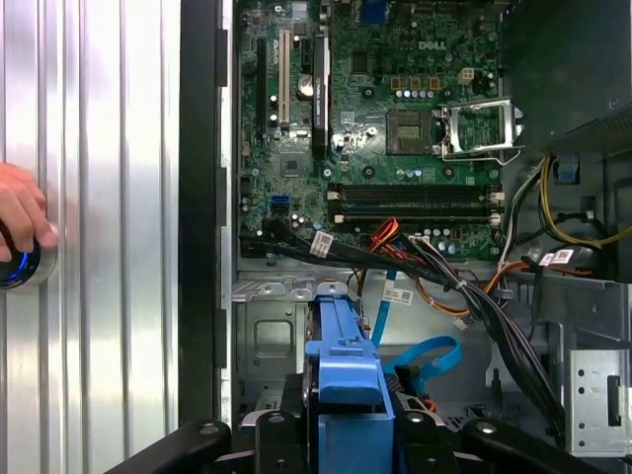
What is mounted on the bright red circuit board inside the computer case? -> The circuit board is green, not red, and it has memory slots and a processor socket mounted on it.
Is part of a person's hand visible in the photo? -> Yes, part of a person's hand is visible at the left edge.
Depth ordering question: the blue carrier at pixel <347, 366> in front of point <223, 241> relative to the camera? Reply YES or NO. -> YES
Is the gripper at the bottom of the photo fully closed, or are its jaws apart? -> The gripper is partly open, with its black jaws apart on either side of a blue plastic part.
